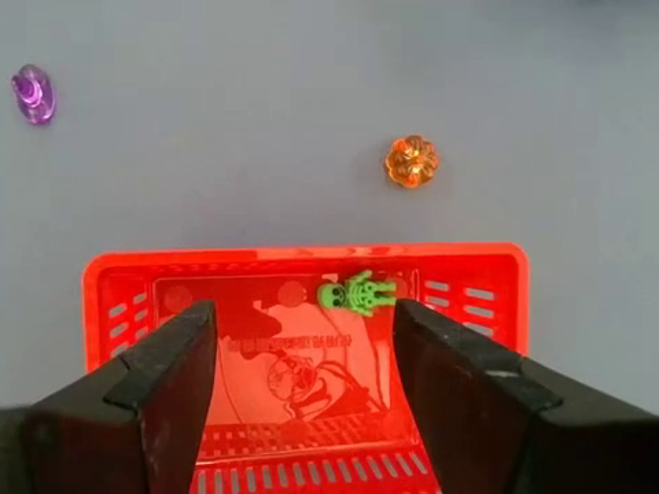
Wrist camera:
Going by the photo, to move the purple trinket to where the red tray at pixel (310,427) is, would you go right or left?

right

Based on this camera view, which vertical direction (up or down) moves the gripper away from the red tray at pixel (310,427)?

up

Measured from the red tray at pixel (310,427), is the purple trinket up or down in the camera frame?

up

